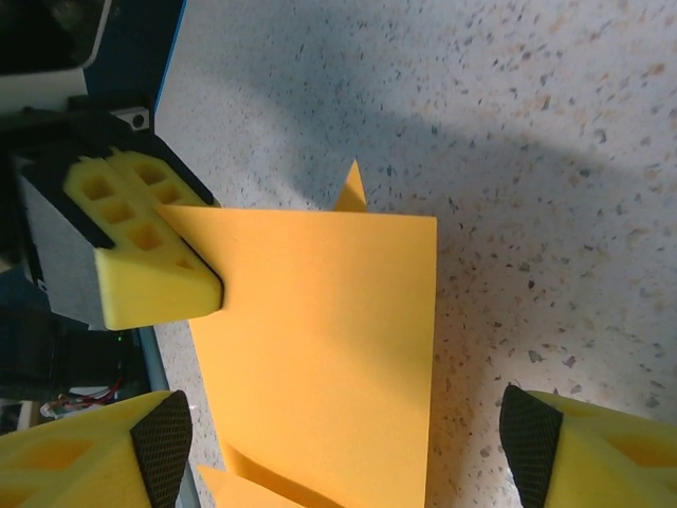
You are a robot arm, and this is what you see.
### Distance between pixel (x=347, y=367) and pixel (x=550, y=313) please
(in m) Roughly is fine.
0.06 meters

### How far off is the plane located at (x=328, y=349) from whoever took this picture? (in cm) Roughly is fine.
12 centimeters

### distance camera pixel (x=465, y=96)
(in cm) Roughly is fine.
16 centimeters

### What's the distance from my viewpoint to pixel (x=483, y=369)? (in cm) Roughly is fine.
13 centimeters

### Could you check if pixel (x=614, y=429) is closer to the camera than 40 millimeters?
no

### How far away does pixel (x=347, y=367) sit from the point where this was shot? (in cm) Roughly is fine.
12 centimeters

